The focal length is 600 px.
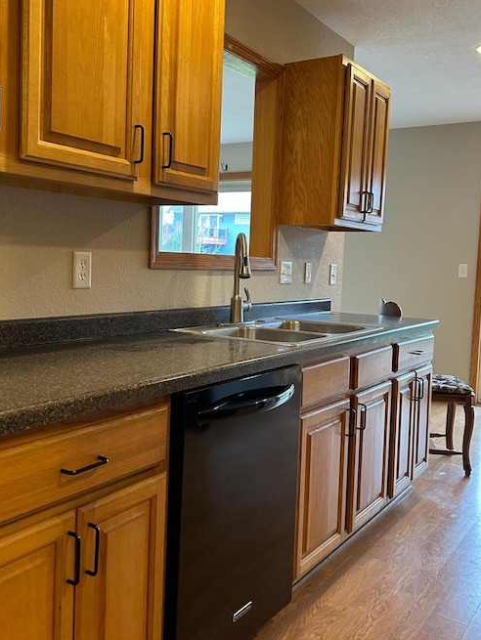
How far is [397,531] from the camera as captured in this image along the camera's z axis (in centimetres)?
279

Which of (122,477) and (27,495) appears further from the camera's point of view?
(122,477)

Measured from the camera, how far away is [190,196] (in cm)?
193

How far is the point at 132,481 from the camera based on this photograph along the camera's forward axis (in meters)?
1.34

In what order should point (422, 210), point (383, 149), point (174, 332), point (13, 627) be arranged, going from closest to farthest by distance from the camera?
point (13, 627), point (174, 332), point (383, 149), point (422, 210)

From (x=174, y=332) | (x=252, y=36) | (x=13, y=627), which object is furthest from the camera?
(x=252, y=36)

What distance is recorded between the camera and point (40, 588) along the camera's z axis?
3.74 feet

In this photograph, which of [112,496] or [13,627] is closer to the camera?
[13,627]

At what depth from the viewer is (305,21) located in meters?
3.09

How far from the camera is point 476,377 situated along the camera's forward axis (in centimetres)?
536

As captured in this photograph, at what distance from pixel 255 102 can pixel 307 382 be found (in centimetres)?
167

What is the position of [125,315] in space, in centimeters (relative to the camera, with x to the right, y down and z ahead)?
(-41, -2, 212)

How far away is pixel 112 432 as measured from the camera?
1261mm

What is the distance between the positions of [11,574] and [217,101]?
1.52 metres

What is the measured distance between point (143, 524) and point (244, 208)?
497 cm

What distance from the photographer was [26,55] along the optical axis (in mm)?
1345

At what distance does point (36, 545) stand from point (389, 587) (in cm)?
160

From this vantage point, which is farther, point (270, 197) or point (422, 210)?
point (422, 210)

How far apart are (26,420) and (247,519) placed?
86cm

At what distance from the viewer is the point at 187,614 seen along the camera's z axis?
4.95 ft

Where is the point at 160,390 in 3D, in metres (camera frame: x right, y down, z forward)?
(-0.18, 0.16, 1.35)

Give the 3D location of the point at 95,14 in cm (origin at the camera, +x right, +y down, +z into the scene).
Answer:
(-37, -78, 151)

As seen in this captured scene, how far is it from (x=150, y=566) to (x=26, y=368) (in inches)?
21.2
